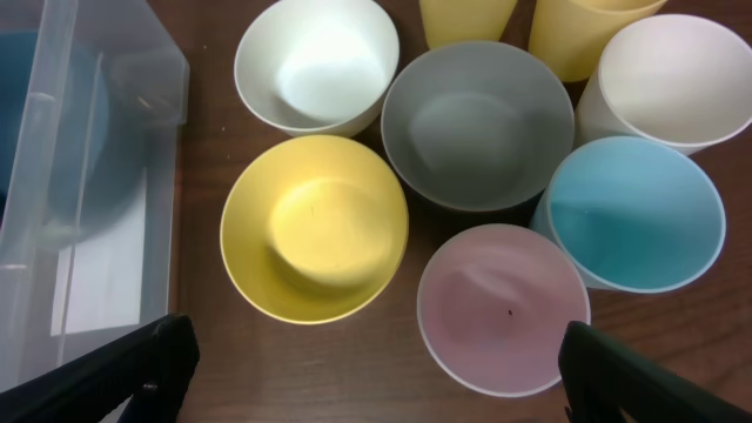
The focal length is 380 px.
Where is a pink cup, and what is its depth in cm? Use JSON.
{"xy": [503, 309], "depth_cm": 24.6}
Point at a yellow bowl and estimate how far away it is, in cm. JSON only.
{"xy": [315, 227], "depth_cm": 27.8}
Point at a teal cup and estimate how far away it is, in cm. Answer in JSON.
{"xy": [635, 212], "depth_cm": 22.5}
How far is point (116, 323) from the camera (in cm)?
27.6
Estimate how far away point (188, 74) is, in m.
0.34
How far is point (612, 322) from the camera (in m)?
0.24
